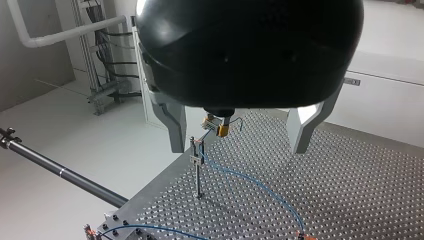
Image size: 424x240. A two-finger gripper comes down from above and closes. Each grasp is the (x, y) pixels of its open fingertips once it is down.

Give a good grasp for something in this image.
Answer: [[186, 151], [208, 150]]

